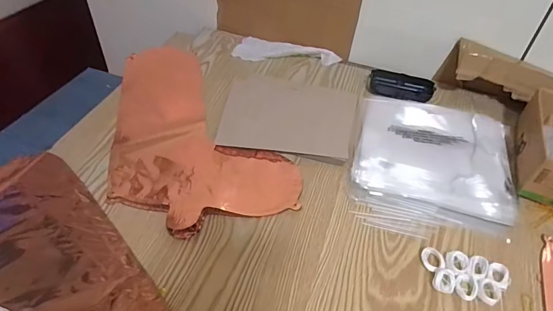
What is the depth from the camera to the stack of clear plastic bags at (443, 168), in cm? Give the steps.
Opposite edges: (349, 172), (511, 172)
True span across the view ≈ 23.3 cm
Apparent span = 511 - 349 = 162 px
Focal length ≈ 380 px
Depth = focal length · true span / apparent span = 380 · 23.3 / 162 = 54.7 cm
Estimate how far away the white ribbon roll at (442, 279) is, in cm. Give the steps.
Opposite edges: (444, 268), (444, 293)
True span across the view ≈ 2.8 cm
Apparent span = 293 - 268 = 25 px
Depth = focal length · true span / apparent span = 380 · 2.8 / 25 = 42.6 cm
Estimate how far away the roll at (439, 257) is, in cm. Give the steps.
Opposite edges: (424, 247), (435, 271)
True span across the view ≈ 3.0 cm
Apparent span = √((435 - 424)² + (271 - 247)²) = 26 px
Depth = focal length · true span / apparent span = 380 · 3.0 / 26 = 43.8 cm
